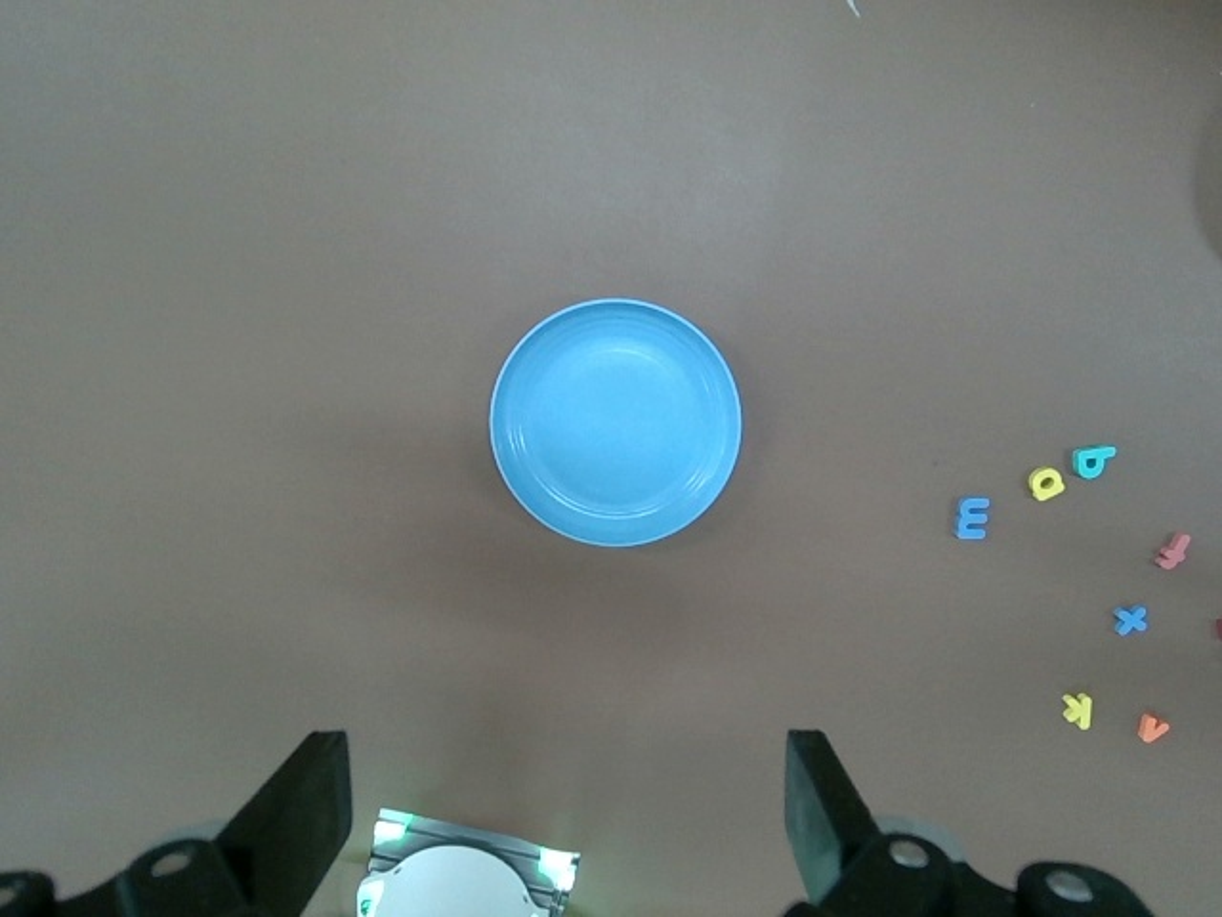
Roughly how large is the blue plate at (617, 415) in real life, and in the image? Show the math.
Physical size ≈ 19.5 cm
Edges: (491, 423), (739, 423)
Size in pixels = 739 − 491 = 248 px
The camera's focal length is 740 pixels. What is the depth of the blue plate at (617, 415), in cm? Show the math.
Distance from the camera = focal length × physical size / size in pixels = 740 × 19.5 / 248 = 58.2 cm
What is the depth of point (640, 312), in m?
0.568
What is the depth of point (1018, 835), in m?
0.703
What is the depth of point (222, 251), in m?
0.574
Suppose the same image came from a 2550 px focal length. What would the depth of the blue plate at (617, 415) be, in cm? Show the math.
Distance from the camera = focal length × physical size / size in pixels = 2550 × 19.5 / 248 = 200.5 cm
